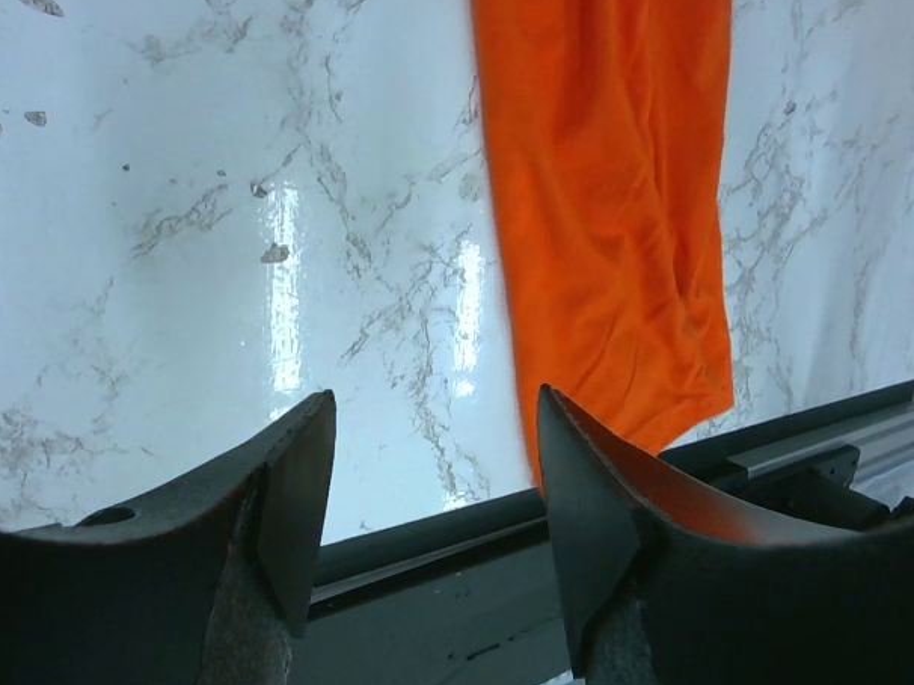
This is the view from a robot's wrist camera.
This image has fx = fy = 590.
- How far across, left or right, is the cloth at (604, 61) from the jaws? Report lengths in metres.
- Right 0.079 metres.
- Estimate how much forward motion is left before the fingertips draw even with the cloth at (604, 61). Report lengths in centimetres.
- 19.1 centimetres.
